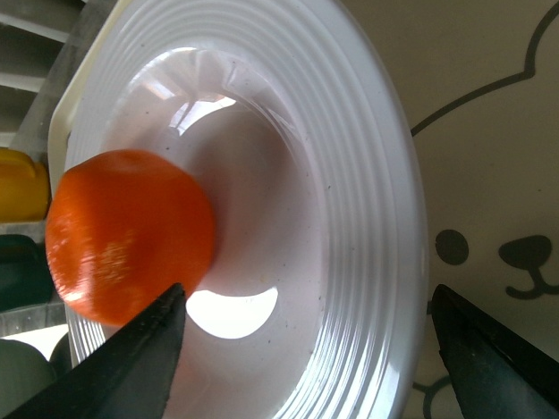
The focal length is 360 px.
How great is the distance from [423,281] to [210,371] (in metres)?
0.123

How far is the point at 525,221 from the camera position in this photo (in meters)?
0.094

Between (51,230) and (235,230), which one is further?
(235,230)

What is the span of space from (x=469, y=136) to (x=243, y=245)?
100mm

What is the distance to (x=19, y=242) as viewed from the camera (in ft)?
1.099

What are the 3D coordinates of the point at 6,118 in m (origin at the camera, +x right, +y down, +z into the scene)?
(-0.340, -0.114, 0.440)

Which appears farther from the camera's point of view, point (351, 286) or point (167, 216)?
point (167, 216)

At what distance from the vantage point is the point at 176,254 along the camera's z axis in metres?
0.136

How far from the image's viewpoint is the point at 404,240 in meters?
0.080

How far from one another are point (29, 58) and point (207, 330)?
1.197 ft

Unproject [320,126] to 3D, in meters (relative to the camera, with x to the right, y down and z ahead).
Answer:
(0.011, -0.023, 0.100)

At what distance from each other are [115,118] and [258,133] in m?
0.088

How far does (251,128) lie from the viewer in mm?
157

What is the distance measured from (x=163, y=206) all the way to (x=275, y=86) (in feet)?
0.198

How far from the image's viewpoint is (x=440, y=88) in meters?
0.109

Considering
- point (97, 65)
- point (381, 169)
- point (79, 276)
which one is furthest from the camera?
point (97, 65)

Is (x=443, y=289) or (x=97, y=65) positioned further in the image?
(x=97, y=65)

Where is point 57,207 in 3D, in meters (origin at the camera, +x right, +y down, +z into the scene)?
(-0.085, -0.001, 0.135)

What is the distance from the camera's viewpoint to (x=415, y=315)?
78 millimetres

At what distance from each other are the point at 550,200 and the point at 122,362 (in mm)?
107

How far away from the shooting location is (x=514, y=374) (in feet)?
0.225

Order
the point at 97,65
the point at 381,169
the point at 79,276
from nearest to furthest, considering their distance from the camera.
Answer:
the point at 381,169 < the point at 79,276 < the point at 97,65

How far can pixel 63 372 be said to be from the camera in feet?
1.035
